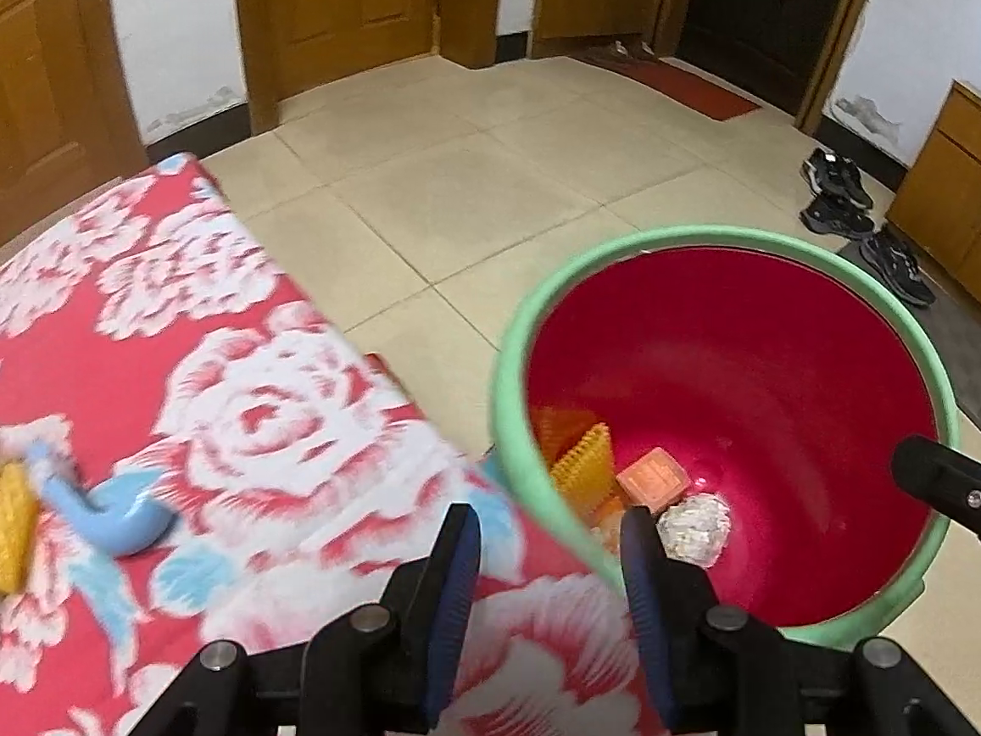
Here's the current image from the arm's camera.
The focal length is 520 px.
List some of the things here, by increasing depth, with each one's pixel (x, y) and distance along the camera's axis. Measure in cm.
- yellow corrugated object: [585, 476]; 39.5 cm
- orange sponge: [655, 481]; 42.1 cm
- black shoe: [888, 254]; 120.3 cm
- black shoe: [826, 214]; 127.6 cm
- black shoe: [827, 173]; 141.4 cm

